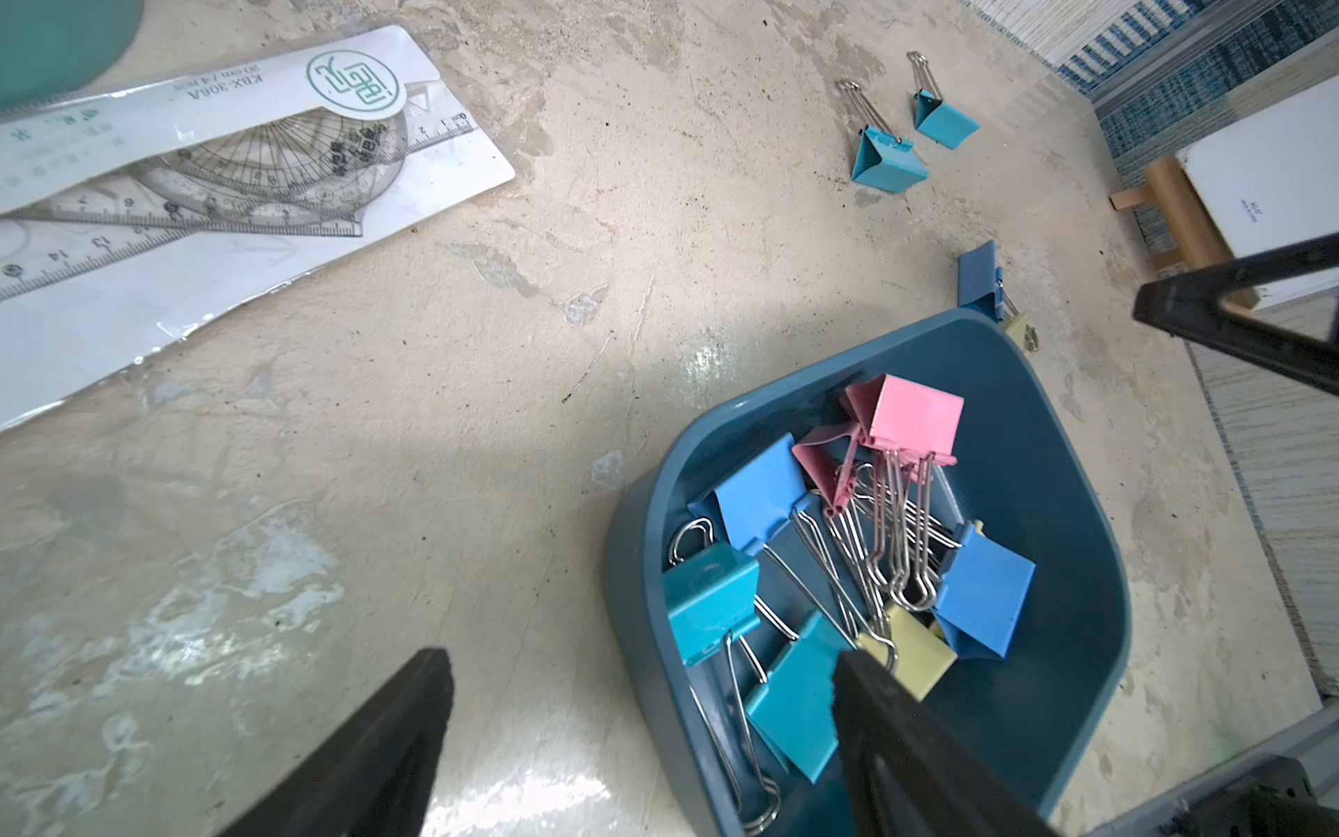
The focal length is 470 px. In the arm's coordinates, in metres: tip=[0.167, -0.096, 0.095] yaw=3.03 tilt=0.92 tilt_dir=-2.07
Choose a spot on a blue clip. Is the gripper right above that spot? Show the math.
Blue clip: at (987, 573)
Going straight down, the gripper lands at: (553, 641)
Offset right in the picture ≈ 0.192 m
Offset up in the picture ≈ 0.021 m
Picture right, in the arm's axes = (cos(yaw), sin(yaw)) = (cos(3.03), sin(3.03)) = (-0.994, 0.111)
Picture up, in the arm's axes = (-sin(yaw), cos(yaw)) = (-0.111, -0.994)
Move = offset right * picture right + offset up * picture up = 0.192 * (-0.994, 0.111) + 0.021 * (-0.111, -0.994) = (-0.193, 0.000) m
Goal = tip + move = (0.167, -0.096) + (-0.193, 0.000) = (-0.026, -0.096) m
Length of the move = sqrt((-0.193)^2 + 0.000^2) = 0.193 m
Lined up (within 0.02 m)? 0.193 >= 0.02, so no
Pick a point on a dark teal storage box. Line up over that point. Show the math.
Dark teal storage box: at (1020, 707)
Going straight down, the gripper lands at: (553, 641)
Offset right in the picture ≈ 0.190 m
Offset up in the picture ≈ -0.028 m
Picture right, in the arm's axes = (cos(yaw), sin(yaw)) = (cos(3.03), sin(3.03)) = (-0.994, 0.111)
Picture up, in the arm's axes = (-sin(yaw), cos(yaw)) = (-0.111, -0.994)
Move = offset right * picture right + offset up * picture up = 0.190 * (-0.994, 0.111) + (-0.028) * (-0.111, -0.994) = (-0.186, 0.049) m
Goal = tip + move = (0.167, -0.096) + (-0.186, 0.049) = (-0.019, -0.047) m
Length of the move = sqrt((-0.186)^2 + 0.049^2) = 0.192 m
Lined up already (within 0.02 m)? 0.192 >= 0.02, so no
